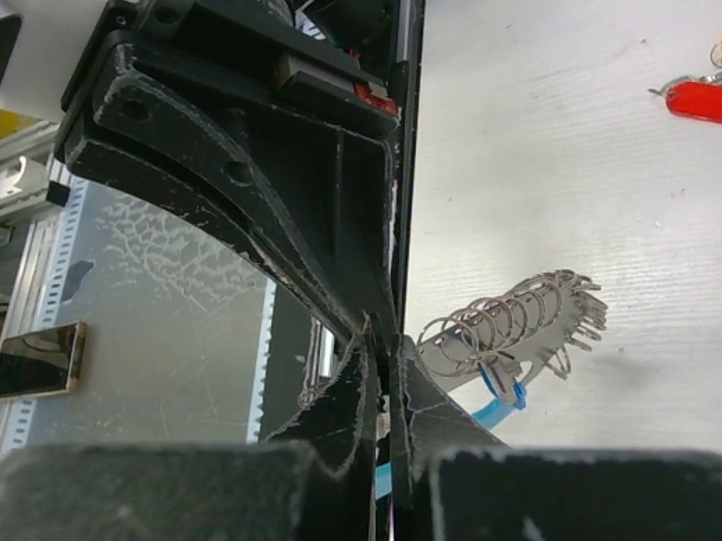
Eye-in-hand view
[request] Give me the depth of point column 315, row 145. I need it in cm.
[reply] 19.4
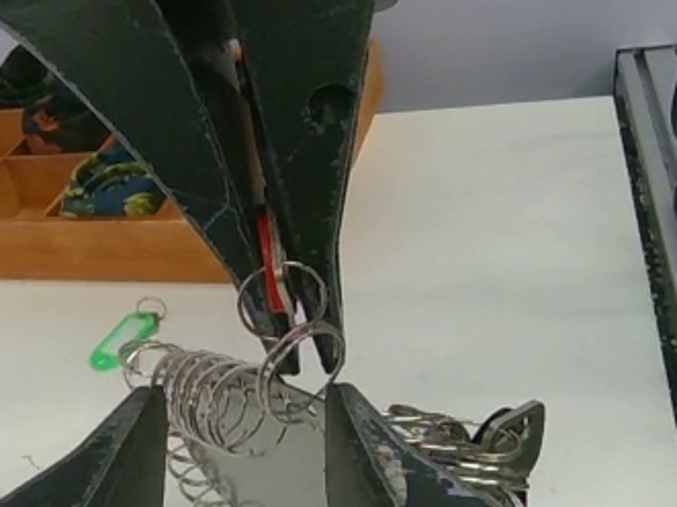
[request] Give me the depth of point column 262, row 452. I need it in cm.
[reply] 19.1
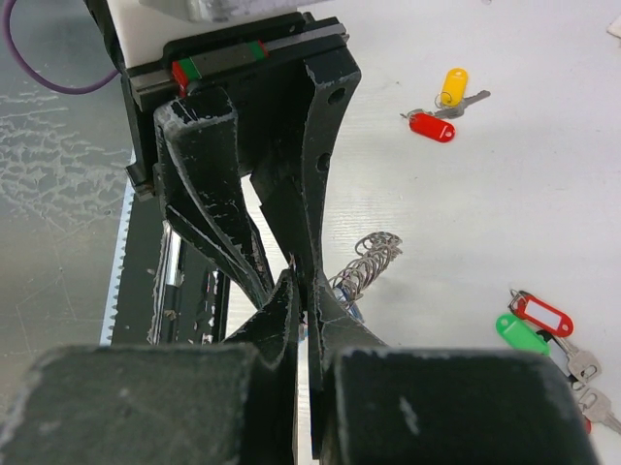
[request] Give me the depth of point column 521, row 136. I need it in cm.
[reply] 38.2
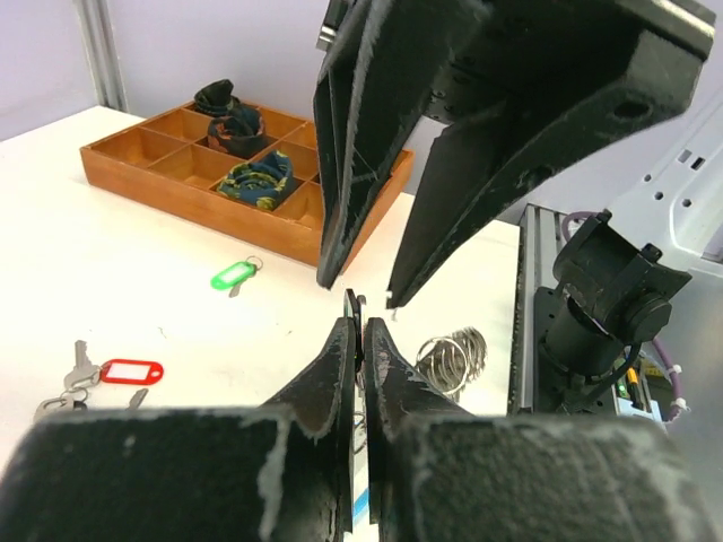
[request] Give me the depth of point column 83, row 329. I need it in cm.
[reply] 37.9
